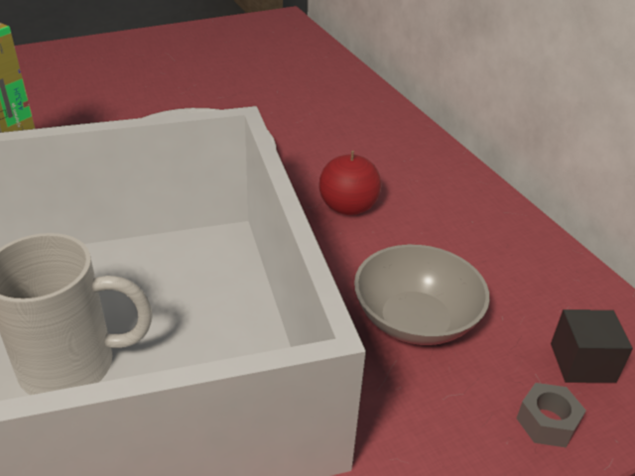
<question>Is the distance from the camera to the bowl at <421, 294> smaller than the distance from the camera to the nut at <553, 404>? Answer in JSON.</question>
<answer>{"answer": false}</answer>
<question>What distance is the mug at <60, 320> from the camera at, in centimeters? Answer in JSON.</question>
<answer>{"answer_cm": 45.6}</answer>
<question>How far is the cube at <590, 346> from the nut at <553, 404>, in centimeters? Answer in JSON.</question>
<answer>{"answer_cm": 5.1}</answer>
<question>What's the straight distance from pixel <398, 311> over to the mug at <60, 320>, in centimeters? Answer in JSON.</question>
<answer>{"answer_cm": 27.2}</answer>
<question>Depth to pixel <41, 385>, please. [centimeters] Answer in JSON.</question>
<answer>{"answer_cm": 48.9}</answer>
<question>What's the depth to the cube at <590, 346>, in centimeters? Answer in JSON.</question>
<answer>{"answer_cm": 51.0}</answer>
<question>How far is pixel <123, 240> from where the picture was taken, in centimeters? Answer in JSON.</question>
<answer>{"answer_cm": 64.5}</answer>
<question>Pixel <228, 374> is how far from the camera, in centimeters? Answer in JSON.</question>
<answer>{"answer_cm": 37.6}</answer>
